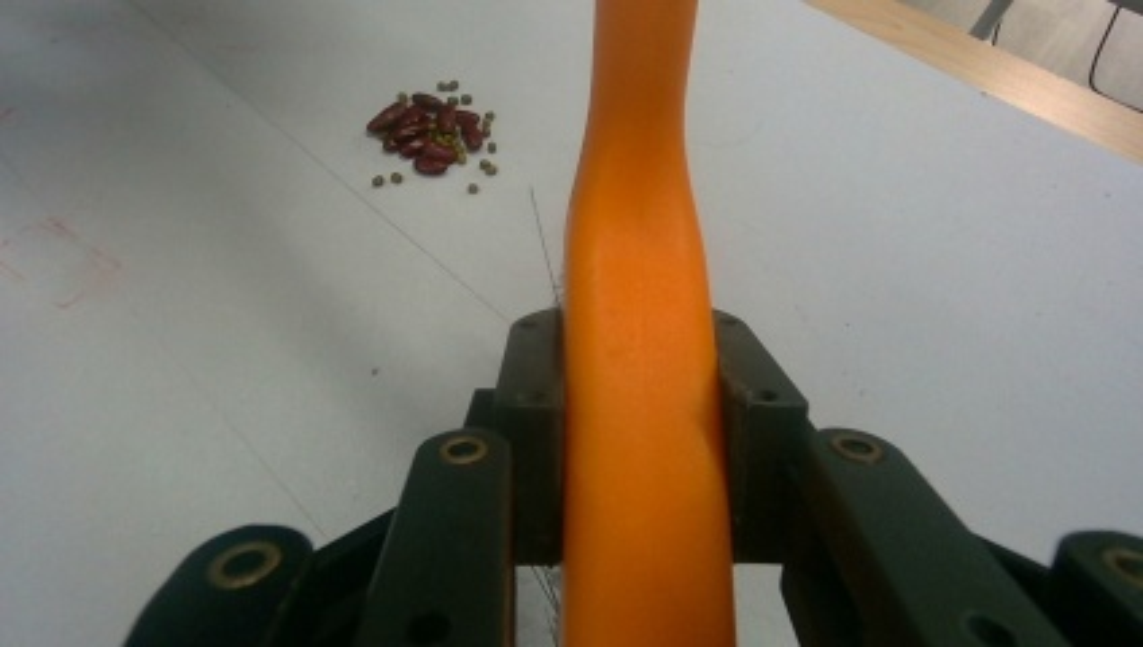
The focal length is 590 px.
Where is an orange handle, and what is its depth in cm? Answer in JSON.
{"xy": [648, 597], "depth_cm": 7.2}
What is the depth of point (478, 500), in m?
0.063
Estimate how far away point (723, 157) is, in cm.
28.1
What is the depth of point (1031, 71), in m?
0.388
